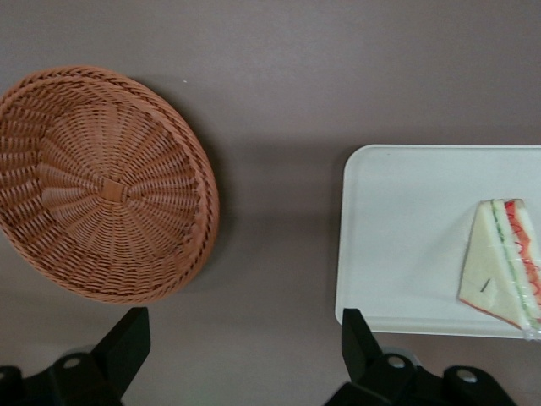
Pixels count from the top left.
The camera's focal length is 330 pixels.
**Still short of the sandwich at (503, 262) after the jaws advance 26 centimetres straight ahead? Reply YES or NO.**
NO.

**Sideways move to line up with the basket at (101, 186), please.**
Left by 8.2 inches.

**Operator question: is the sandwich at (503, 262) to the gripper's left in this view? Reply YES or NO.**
NO.

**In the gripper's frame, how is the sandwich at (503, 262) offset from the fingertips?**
Right by 10.6 inches, then down by 1.6 inches, then forward by 7.6 inches.

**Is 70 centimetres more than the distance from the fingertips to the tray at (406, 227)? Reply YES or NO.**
YES.

